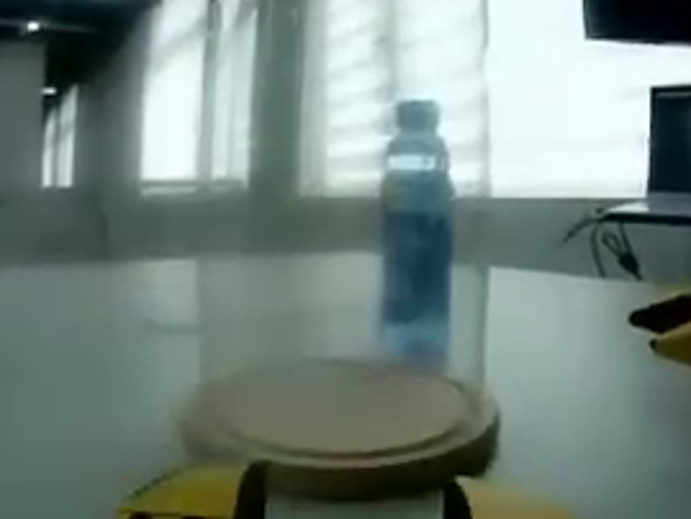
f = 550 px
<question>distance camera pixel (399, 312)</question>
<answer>0.257 metres from the camera.</answer>
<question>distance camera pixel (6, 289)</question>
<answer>0.719 metres from the camera.</answer>
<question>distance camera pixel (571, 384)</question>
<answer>0.352 metres from the camera.</answer>
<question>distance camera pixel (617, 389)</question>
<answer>0.335 metres from the camera.</answer>
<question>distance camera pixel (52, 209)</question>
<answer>1.031 metres from the camera.</answer>
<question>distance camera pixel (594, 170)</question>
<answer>1.382 metres from the camera.</answer>
